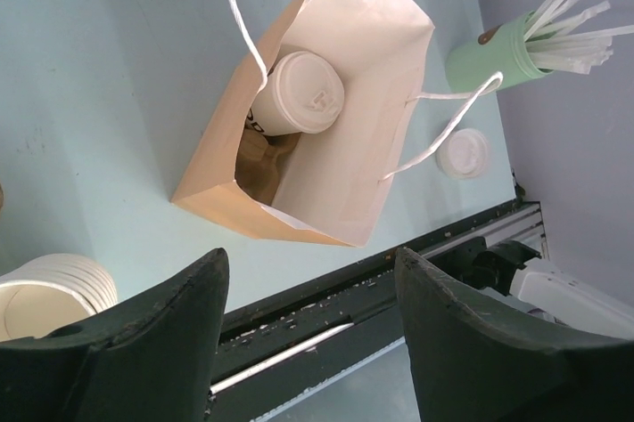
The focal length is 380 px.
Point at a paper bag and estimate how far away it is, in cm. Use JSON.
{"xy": [366, 30], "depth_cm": 36.9}
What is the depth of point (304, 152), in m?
0.483
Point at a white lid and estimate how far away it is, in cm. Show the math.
Pixel: (308, 96)
Edge pixels: (281, 60), (333, 121)
Span in the image = √((333 − 281)² + (121 − 60)²) = 80 px
Real span ≈ 8.6 cm
Distance from the camera = focal length × real span / span in the image = 380 × 8.6 / 80 = 40.9 cm
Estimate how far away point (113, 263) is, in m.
0.449
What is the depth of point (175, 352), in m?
0.092
